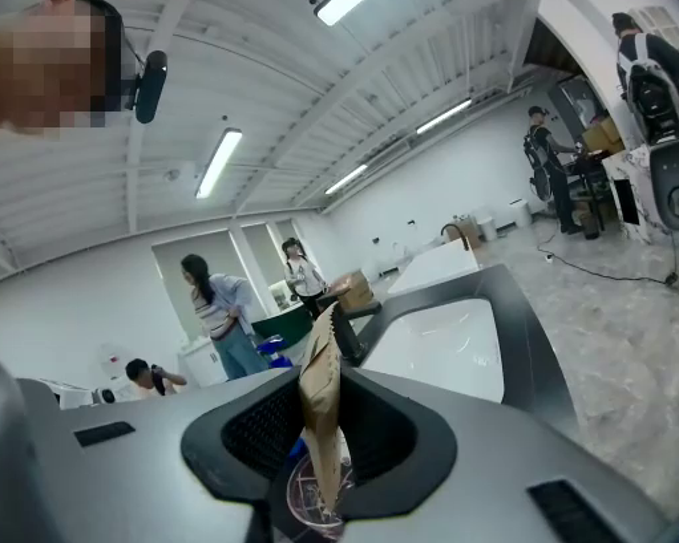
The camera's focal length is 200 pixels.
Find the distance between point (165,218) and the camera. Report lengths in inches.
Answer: Approximately 97.2 inches.
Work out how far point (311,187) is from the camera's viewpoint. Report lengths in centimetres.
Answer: About 428.4 centimetres.
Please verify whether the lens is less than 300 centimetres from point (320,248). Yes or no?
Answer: No
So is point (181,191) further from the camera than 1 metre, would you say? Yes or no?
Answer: Yes
